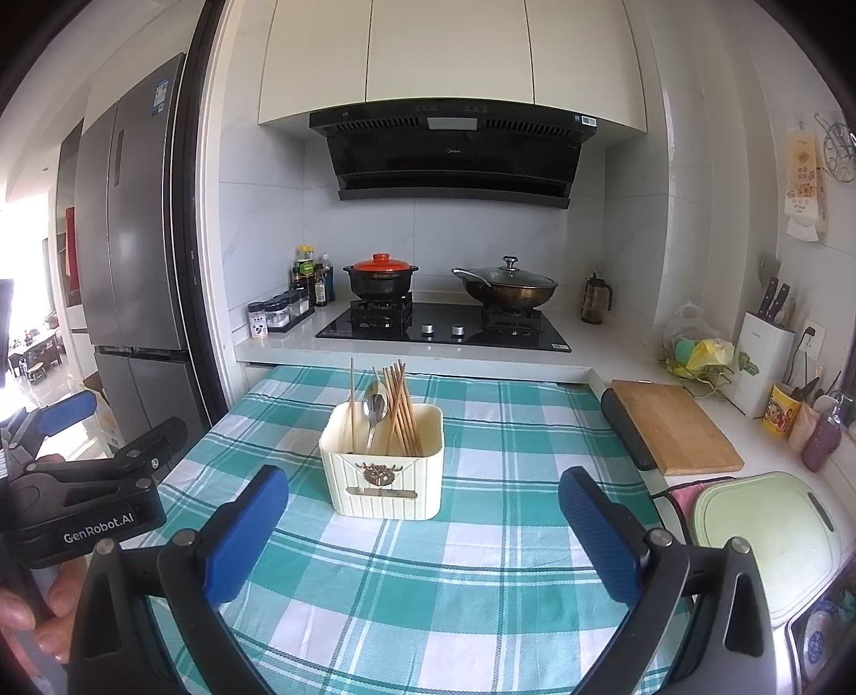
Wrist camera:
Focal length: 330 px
[request] For my lab report, what is the width of the red-lidded pot at pixel (379, 278)?
Options: 20 cm | 213 cm | 97 cm | 44 cm
[reply] 20 cm
[request] Compare the wooden cutting board at pixel (685, 442) with the red-lidded pot at pixel (379, 278): which one is closer to the camera?
Options: the red-lidded pot | the wooden cutting board
[reply] the wooden cutting board
